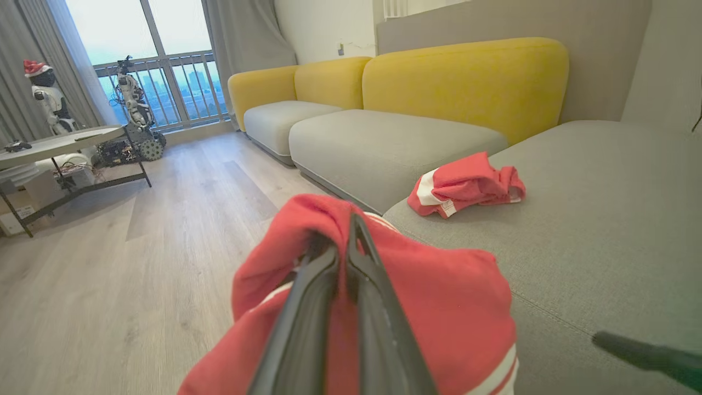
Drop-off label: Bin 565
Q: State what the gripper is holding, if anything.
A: The gripper is holding a piece of red fabric with white stripes.
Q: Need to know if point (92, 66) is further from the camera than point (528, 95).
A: Yes
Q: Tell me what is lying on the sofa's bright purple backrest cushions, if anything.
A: The backrest cushions are yellow, not purple, and nothing is lying on them.
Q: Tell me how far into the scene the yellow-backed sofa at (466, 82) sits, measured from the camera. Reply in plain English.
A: 123.6 centimeters.
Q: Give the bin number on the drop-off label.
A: Bin 565
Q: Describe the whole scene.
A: A gripper holds red and white fabric beside a long sofa with gray seats, where another crumpled red and white cloth lies. Across the light wood floor, a table and robot-like machines stand near a large window with gray curtains and a railing outside.
